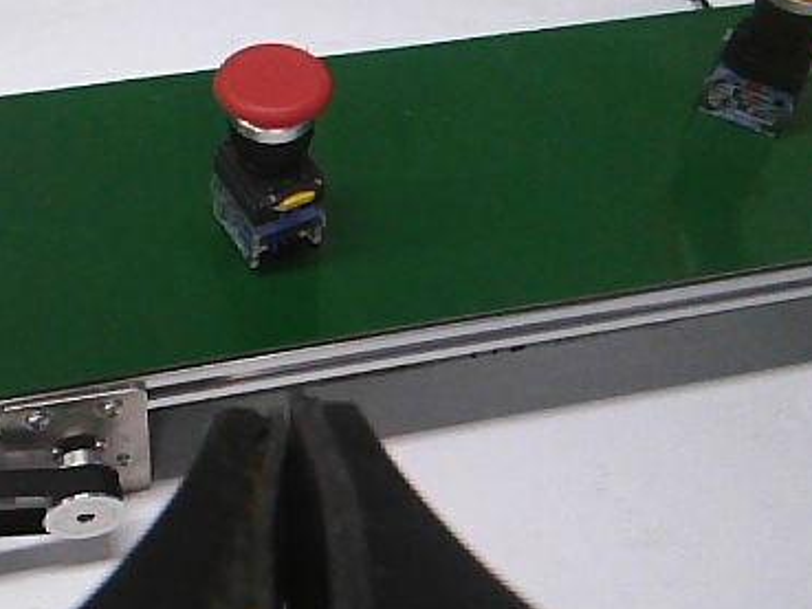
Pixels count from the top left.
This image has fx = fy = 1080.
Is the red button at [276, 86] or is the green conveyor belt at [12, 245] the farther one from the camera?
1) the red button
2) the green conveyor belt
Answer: 2) the green conveyor belt
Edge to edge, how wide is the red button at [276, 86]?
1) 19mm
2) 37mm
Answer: 2) 37mm
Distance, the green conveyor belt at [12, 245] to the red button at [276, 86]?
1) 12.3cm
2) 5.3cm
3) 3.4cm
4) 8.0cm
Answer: 1) 12.3cm
